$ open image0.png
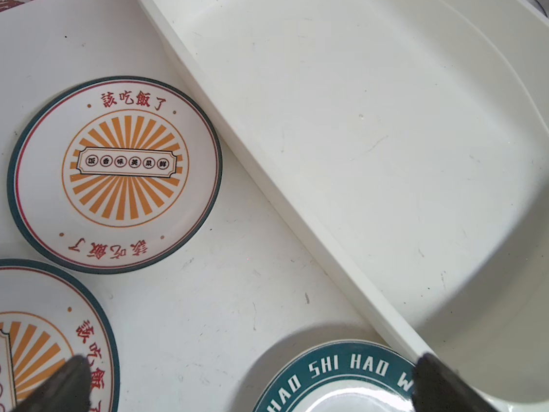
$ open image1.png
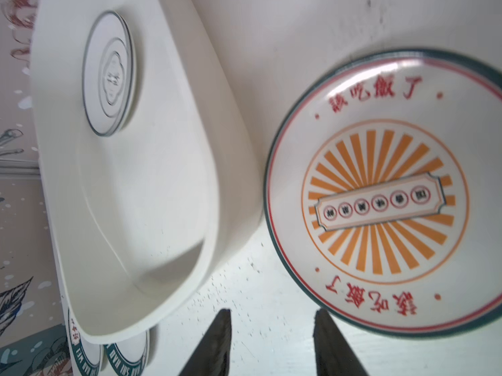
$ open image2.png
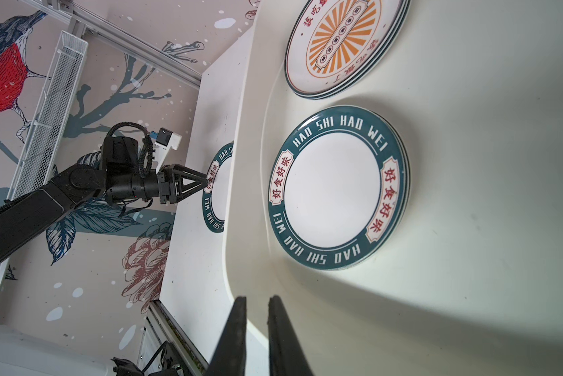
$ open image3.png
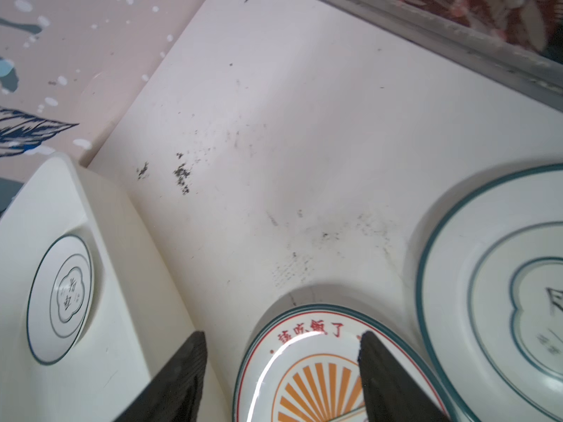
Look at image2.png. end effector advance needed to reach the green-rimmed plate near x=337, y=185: 6.7 in
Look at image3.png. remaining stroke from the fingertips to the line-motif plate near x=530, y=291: 2.2 in
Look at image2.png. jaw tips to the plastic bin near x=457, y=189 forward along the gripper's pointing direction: 4.0 in
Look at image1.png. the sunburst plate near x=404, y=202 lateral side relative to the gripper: right
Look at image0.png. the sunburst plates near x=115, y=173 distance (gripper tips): 9.8 in
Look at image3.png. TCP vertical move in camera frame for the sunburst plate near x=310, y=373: down
